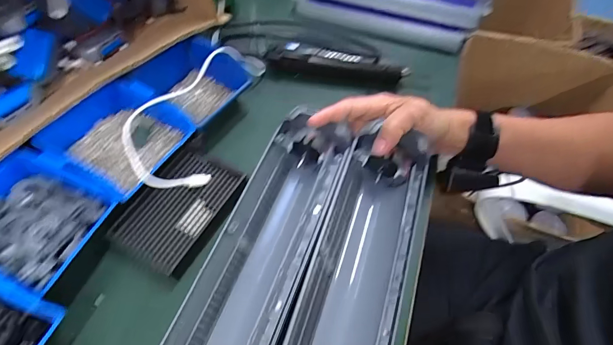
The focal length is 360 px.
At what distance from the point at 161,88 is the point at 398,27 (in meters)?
0.382

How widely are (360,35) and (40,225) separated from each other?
0.507 metres

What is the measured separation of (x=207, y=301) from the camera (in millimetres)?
335

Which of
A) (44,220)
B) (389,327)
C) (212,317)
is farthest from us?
(44,220)

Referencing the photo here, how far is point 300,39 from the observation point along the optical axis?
61.1 centimetres

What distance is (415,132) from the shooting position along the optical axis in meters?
0.388

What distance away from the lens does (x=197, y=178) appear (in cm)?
41.3

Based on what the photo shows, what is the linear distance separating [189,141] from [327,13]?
13.12 inches

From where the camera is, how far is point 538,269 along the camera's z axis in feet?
1.392

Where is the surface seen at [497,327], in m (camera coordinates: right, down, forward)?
(0.224, 0.181, 0.422)

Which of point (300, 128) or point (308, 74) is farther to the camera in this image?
point (308, 74)

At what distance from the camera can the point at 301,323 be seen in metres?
0.326

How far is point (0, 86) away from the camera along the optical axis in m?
0.435

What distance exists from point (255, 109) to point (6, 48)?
1.009ft

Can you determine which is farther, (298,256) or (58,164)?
(58,164)

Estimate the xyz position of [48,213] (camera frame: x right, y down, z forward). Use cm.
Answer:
(-27.5, 4.3, 38.4)

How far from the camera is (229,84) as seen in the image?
541 mm

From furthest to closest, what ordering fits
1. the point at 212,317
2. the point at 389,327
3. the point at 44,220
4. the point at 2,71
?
the point at 2,71
the point at 44,220
the point at 212,317
the point at 389,327

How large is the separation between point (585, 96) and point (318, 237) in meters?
1.033

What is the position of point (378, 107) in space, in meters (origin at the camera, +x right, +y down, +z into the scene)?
(0.080, -0.073, 0.405)

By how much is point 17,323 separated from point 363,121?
0.393 meters

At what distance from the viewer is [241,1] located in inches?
25.62

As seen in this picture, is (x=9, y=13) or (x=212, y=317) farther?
(x=9, y=13)
